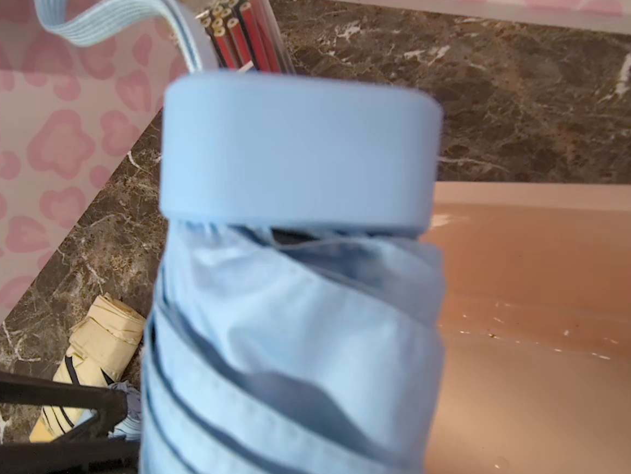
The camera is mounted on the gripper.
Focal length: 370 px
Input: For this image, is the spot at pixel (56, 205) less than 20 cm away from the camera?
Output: No
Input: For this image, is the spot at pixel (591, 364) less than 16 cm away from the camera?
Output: No
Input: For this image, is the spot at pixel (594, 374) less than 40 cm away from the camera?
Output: Yes
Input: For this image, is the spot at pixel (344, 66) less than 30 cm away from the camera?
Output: No
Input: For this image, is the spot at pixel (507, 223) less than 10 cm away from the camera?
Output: No
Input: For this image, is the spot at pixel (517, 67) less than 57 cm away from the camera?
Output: Yes
